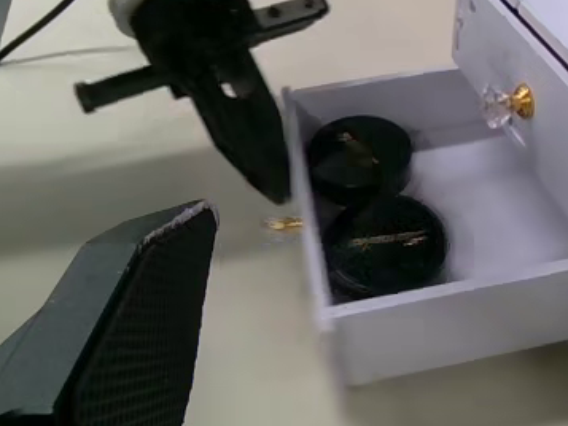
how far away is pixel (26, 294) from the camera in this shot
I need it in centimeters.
32 cm
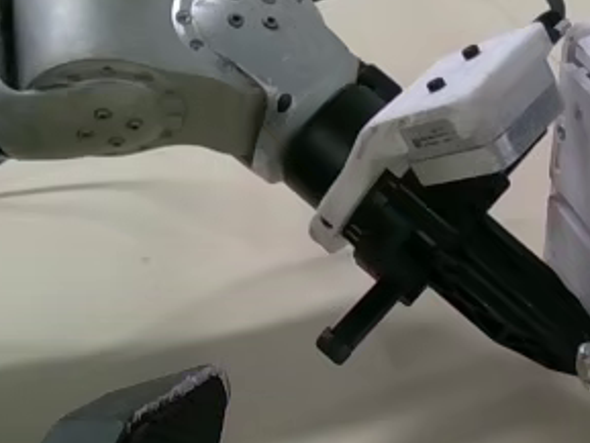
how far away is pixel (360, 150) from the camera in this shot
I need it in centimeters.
26 cm
